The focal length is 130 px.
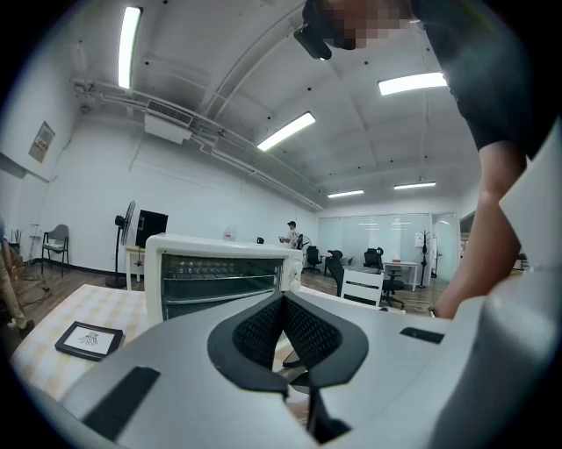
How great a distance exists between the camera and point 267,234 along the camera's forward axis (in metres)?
3.974

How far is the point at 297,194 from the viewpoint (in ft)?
14.097

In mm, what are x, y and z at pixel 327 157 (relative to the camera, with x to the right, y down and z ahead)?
(1358, -2079, 3640)

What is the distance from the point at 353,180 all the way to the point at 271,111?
3702mm

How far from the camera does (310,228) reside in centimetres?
566.4

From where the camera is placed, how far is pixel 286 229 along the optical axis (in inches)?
180.85

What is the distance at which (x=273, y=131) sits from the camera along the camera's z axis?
2766 mm

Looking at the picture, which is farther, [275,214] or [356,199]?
[356,199]

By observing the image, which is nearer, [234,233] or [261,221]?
[234,233]

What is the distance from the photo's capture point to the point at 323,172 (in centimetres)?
456.1

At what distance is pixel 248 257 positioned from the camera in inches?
12.02

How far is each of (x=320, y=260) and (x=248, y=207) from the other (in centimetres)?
373.8

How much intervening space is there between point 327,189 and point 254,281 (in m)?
5.700

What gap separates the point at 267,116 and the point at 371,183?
4430mm

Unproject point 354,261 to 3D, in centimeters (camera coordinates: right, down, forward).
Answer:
(267.0, 132.4, 448.3)

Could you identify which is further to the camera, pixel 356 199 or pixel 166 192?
pixel 356 199

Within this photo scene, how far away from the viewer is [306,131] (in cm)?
272.3
